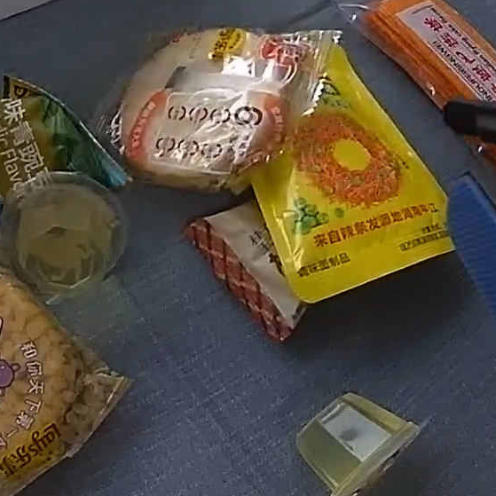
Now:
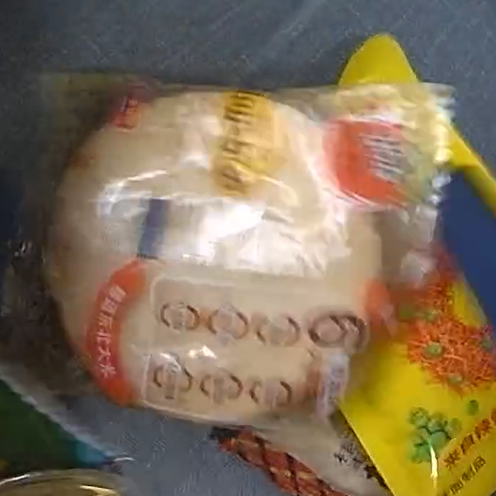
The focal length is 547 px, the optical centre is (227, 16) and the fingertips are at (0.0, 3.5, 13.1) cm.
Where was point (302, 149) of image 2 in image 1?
[252, 44]
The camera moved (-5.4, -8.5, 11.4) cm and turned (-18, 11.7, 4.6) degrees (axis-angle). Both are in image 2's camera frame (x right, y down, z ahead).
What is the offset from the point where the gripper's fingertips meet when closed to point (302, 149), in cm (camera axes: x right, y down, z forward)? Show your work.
Match in image 1: (252, 44)
Lens distortion: small
With the camera's turn undone = (252, 44) rotated by (18, -11.7, -4.6) degrees = (133, -130)
Disparity in y = -130 - 149 = -279 px
Pixels from centre = -130 - 16 = -146 px
Depth = (focal length × move down - pixels from centre × move ahead) / disparity = (547 × (-8.5) - (-146) × 11.4) / (-279) = (-4649.5 - (-1664.4)) / (-279) = -2985.1 / (-279) = 10.7 cm
Right of the camera = (x - centre x) × depth / focal length = (302 - 227) × 10.7 / 547 = 1.5 cm
Down from the camera = (y - centre y) × depth / focal length = (149 - 16) × 10.7 / 547 = 2.6 cm
Offset = (right, down, depth) - fingertips = (1.5, 2.6, 10.7) - (0.0, 3.5, 13.1) = (1.5, -0.9, -2.4) cm
Between the fingers? maybe
